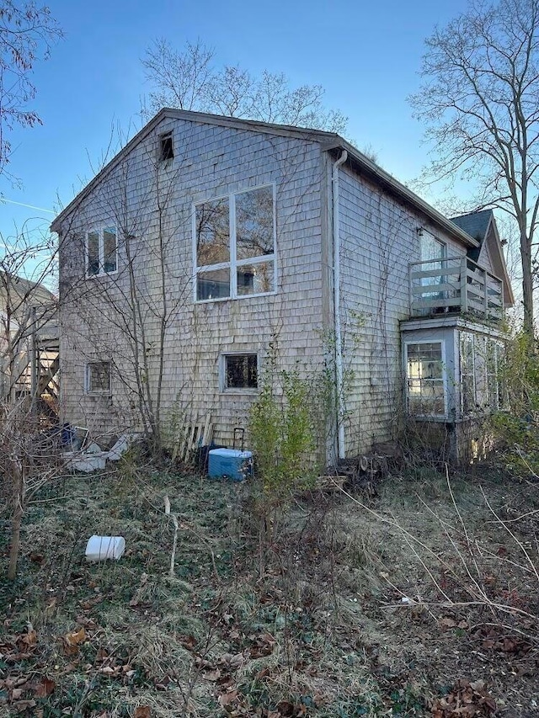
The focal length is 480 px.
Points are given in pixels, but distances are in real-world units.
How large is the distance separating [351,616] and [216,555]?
1607 millimetres

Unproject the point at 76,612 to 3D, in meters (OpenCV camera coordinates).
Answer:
(-1.49, 1.95, 3.73)

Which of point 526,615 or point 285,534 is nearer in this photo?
point 526,615

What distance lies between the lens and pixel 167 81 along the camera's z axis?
20891 mm

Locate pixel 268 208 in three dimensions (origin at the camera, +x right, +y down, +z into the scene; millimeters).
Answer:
(-24, -2808, 9031)

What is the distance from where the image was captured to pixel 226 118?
9.41 meters

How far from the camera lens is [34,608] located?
3693 mm

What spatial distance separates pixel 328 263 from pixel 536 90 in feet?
48.4

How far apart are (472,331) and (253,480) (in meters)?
6.80

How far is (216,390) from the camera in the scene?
9688 millimetres

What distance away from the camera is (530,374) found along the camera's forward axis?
20.1 ft

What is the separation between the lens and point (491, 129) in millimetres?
18484

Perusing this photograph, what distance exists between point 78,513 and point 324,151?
267 inches

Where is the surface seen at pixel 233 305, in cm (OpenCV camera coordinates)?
(-70, -105, 945)

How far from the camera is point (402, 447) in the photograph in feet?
30.5

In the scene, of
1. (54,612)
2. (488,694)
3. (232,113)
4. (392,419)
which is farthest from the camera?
(232,113)

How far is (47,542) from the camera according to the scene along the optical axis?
5035 mm

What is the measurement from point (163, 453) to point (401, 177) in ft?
53.1

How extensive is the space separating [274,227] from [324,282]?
5.06 feet

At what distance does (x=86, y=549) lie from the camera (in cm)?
478

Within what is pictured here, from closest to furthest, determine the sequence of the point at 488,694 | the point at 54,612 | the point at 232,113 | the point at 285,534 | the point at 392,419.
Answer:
the point at 488,694
the point at 54,612
the point at 285,534
the point at 392,419
the point at 232,113

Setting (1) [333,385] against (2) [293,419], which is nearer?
(2) [293,419]

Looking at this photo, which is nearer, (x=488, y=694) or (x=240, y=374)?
(x=488, y=694)
